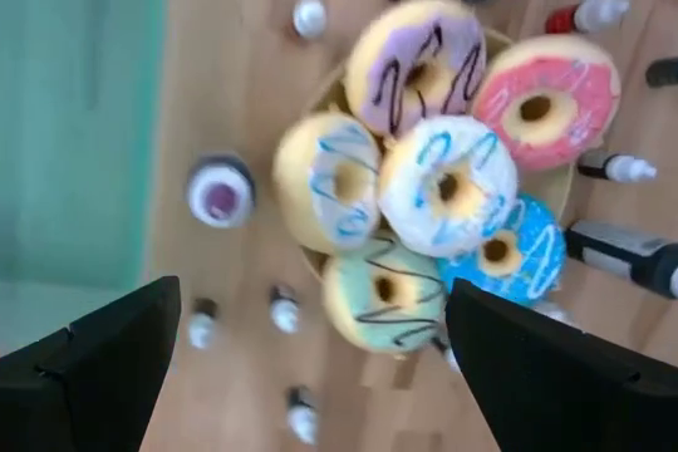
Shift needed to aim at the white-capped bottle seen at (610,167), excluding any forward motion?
Right 215 millimeters, up 1 millimeter.
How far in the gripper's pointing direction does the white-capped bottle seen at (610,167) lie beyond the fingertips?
180 millimeters.
